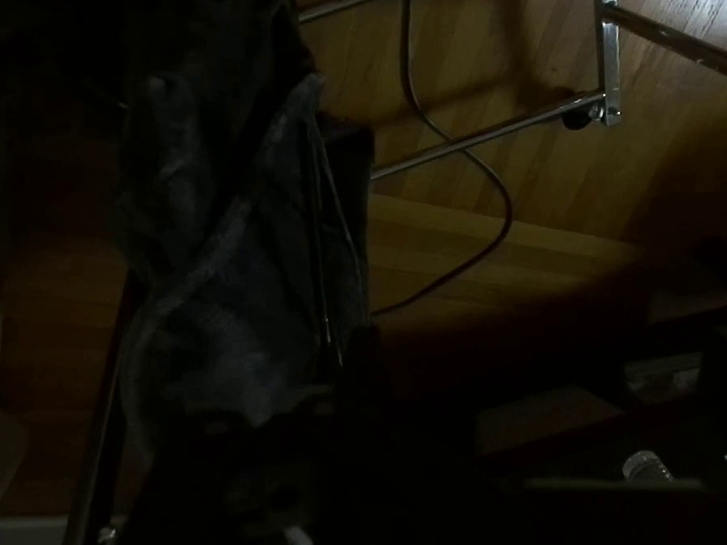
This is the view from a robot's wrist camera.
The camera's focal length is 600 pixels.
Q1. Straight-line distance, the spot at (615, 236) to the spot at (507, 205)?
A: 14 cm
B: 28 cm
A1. B: 28 cm

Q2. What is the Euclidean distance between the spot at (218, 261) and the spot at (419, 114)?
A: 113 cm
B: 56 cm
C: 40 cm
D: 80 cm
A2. D: 80 cm

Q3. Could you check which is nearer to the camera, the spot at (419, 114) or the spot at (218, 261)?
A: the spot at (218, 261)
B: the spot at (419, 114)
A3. A: the spot at (218, 261)

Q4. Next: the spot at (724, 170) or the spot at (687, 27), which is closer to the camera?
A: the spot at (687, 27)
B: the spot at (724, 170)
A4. A: the spot at (687, 27)

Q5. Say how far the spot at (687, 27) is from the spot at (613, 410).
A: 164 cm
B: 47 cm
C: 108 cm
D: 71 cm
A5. D: 71 cm

